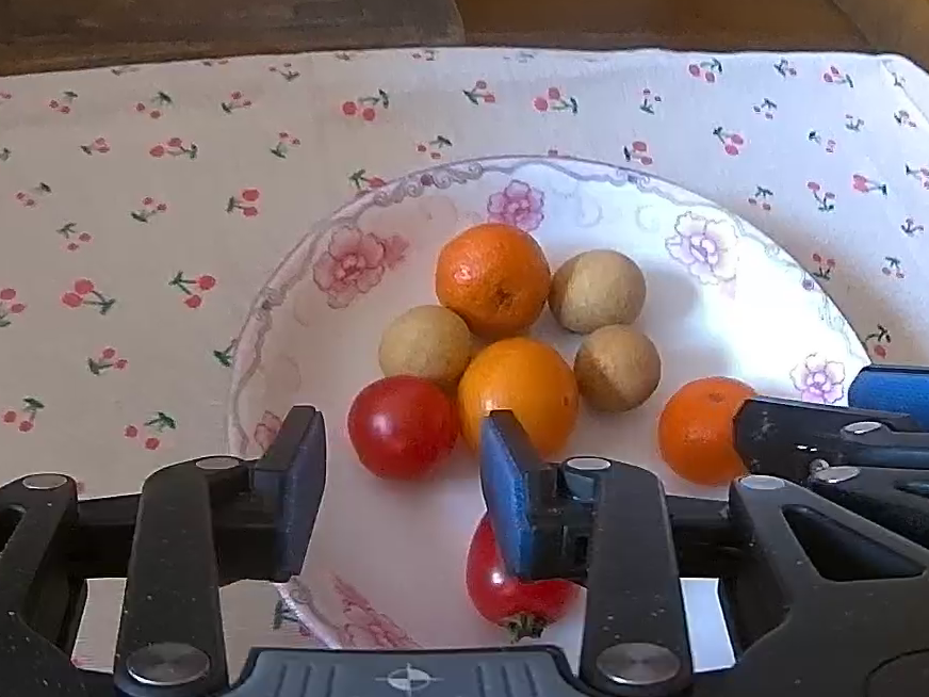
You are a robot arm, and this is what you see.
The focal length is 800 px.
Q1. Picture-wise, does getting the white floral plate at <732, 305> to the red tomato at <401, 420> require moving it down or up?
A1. down

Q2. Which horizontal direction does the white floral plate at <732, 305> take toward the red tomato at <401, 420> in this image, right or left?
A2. left

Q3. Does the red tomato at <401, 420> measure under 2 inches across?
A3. yes

